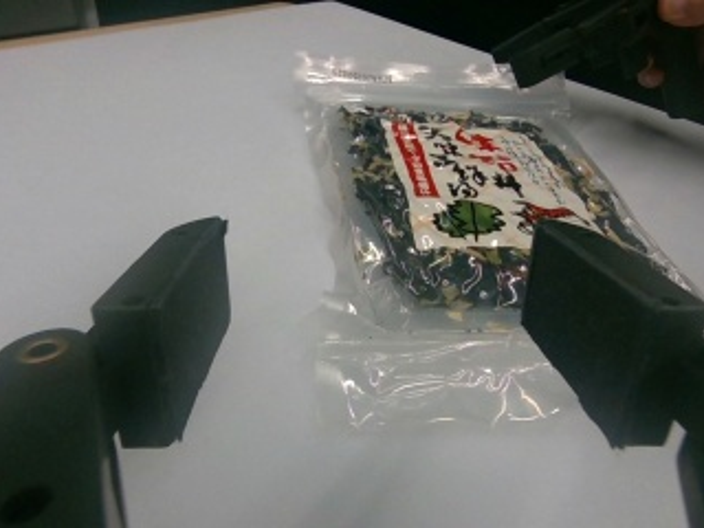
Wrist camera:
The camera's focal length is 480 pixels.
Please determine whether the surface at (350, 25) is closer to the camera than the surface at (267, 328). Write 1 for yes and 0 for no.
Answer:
0
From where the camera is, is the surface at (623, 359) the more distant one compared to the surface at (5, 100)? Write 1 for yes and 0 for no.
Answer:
0
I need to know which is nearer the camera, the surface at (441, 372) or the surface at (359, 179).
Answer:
The surface at (441, 372).
